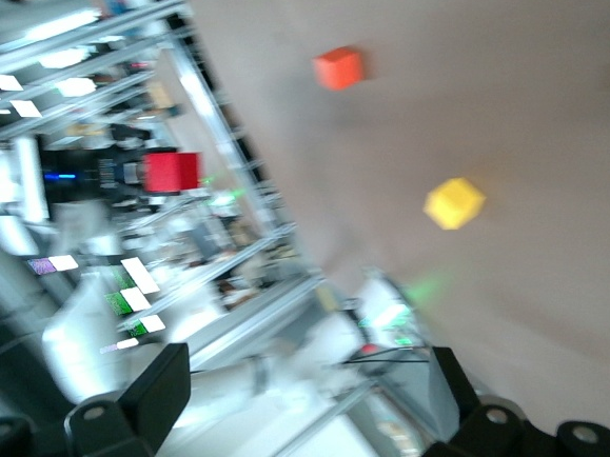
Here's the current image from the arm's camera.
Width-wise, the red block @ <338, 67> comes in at 8.3 cm.
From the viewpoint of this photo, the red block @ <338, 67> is 67.1 cm away.
